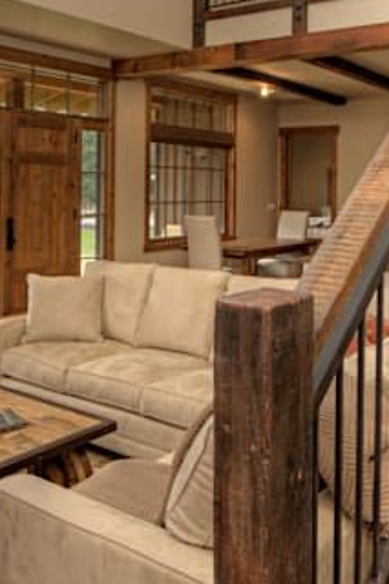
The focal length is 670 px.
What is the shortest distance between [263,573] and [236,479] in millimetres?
121

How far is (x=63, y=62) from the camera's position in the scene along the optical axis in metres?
6.31

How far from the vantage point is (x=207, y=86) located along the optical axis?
8132 mm

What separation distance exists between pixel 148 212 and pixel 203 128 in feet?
5.32

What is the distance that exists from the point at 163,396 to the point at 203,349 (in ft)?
1.89

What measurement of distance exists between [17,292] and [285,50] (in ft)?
10.7

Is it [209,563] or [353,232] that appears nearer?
[353,232]

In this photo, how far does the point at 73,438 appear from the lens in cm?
253

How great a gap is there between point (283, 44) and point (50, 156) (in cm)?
245

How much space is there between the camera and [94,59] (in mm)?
6623

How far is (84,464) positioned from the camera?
2.84 meters

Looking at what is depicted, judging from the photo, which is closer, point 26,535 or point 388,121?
point 26,535

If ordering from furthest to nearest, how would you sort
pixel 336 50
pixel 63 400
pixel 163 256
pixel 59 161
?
1. pixel 163 256
2. pixel 59 161
3. pixel 336 50
4. pixel 63 400

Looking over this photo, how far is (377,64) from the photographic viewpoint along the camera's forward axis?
21.8 feet

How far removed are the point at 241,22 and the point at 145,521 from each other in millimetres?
5292

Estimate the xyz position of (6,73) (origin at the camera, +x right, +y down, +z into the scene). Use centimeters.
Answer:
(-171, -200, 590)

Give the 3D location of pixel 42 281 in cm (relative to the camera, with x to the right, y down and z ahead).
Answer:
(-89, -8, 400)

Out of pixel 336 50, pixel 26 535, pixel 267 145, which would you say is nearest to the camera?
pixel 26 535

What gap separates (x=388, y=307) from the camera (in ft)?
12.5

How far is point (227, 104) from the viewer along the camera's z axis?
872cm

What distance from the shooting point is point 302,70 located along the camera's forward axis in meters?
6.81

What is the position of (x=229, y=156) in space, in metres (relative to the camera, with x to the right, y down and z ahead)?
(0.48, -1.89, 8.99)
